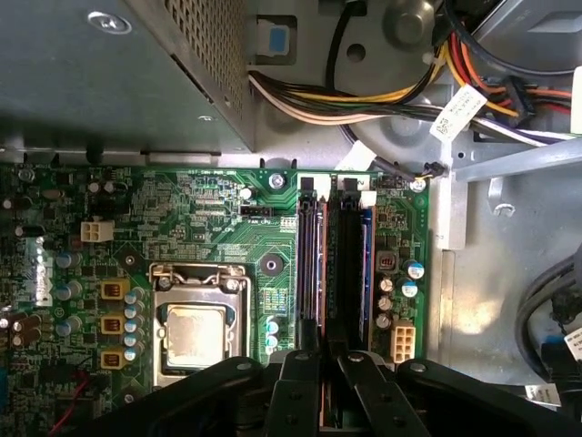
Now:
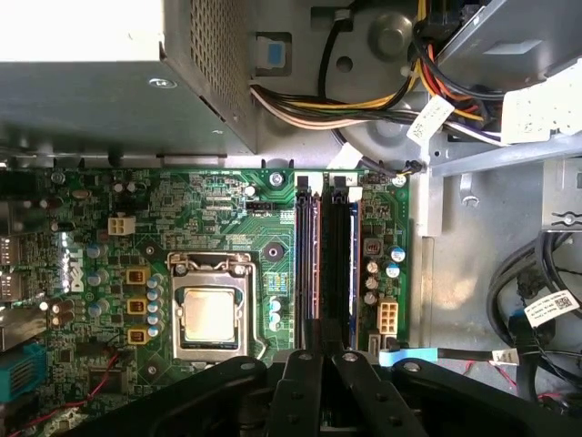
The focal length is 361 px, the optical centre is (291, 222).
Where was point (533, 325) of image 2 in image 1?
[577, 358]
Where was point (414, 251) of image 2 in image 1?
[433, 267]
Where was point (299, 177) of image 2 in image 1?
[303, 179]
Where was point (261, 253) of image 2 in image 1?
[257, 266]
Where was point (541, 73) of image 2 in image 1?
out of view
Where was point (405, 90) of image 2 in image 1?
[426, 81]
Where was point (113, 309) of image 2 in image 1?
[85, 328]
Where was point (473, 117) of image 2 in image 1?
[507, 112]
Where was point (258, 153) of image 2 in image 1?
[256, 151]
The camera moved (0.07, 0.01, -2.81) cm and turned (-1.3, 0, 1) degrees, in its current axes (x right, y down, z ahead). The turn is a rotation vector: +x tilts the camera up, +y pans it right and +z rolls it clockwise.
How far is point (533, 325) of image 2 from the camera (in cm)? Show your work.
In image 1: (577, 358)
Lens distortion: small
Without the rotation = (577, 358) rotated by (1.3, 0, -1) degrees = (577, 344)
Disparity in x = 577 - 533 = 44 px
Pixels from centre = 577 - 291 = 286 px
Depth = (focal length * move right - pixels from centre * move ahead) / disparity = (361 * 0.07 - 286 * (-2.81)) / 44 = (25.27 - (-803.66)) / 44 = 828.93 / 44 = 18.8 cm
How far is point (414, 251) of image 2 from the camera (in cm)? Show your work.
In image 1: (433, 267)
Lens distortion: small
Without the rotation = (433, 267) rotated by (1.3, 0, -1) degrees = (433, 256)
Disparity in x = 433 - 414 = 19 px
Pixels from centre = 433 - 291 = 142 px
Depth = (focal length * move right - pixels from centre * move ahead) / disparity = (361 * 0.07 - 142 * (-2.81)) / 19 = (25.27 - (-399.02)) / 19 = 424.29 / 19 = 22.3 cm
